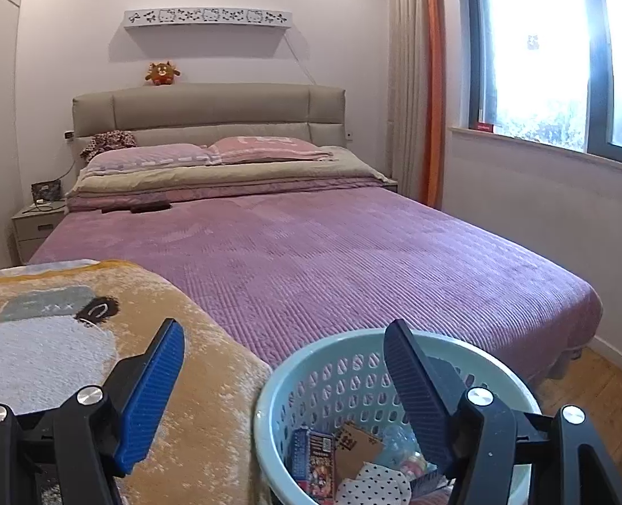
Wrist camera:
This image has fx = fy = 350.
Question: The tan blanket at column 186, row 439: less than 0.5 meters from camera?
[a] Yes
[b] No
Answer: [a] Yes

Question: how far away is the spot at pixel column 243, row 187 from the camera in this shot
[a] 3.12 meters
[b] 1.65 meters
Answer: [b] 1.65 meters

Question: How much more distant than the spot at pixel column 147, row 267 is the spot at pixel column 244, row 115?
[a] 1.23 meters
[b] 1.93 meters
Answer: [a] 1.23 meters

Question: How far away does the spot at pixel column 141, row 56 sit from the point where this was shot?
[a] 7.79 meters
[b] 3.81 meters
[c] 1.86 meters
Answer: [c] 1.86 meters

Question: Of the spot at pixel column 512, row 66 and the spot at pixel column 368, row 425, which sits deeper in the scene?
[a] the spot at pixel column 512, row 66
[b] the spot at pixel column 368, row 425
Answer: [a] the spot at pixel column 512, row 66

